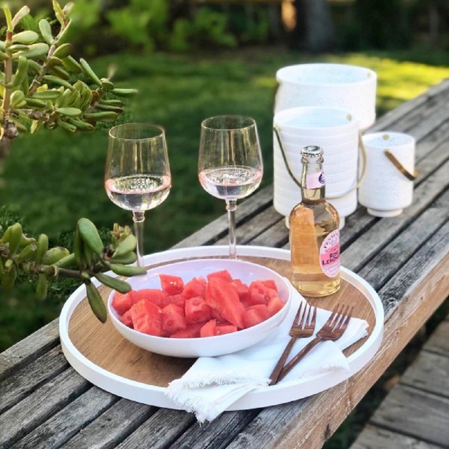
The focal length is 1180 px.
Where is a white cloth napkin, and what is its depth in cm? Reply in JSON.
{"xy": [257, 366], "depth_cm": 133.5}
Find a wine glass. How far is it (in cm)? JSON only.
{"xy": [230, 162], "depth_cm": 153.2}
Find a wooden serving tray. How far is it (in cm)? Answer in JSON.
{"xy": [160, 370], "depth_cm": 136.0}
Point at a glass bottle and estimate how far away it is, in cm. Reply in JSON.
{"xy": [314, 232], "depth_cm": 151.4}
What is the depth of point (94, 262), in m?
1.163
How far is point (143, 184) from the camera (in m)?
1.482
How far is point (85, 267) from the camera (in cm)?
116.4
